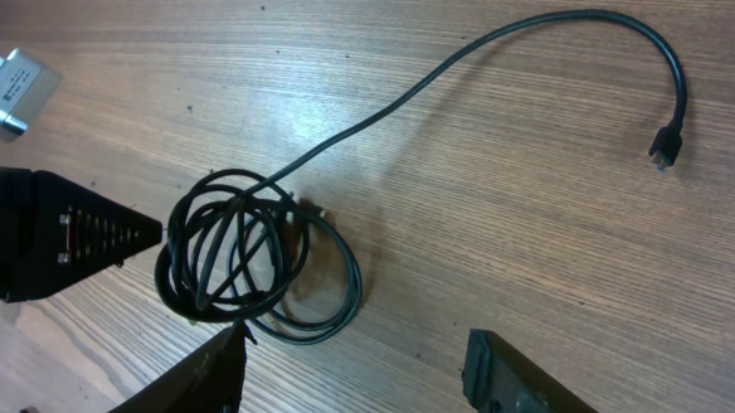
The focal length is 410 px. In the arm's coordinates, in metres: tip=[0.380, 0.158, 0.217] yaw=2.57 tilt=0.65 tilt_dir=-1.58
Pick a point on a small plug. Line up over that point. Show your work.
Small plug: at (665, 147)
Where the gripper would land: (476, 279)
Error right in the image ≈ 0.118 m
Error up in the image ≈ 0.085 m
Image right, in the arm's axes = (cos(yaw), sin(yaw)) = (cos(2.57), sin(2.57)) = (-0.841, 0.541)
Image up, in the arm's axes = (-sin(yaw), cos(yaw)) = (-0.541, -0.841)
Move = error right * image right + error up * image up = 0.118 * (-0.841, 0.541) + 0.085 * (-0.541, -0.841) = (-0.145, -0.008) m
Goal = tip + move = (0.380, 0.158) + (-0.145, -0.008) = (0.235, 0.150) m
Distance to move = sqrt((-0.145)^2 + (-0.008)^2) = 0.145 m
Already lined up (within 0.02 m)? 0.145 >= 0.02, so no
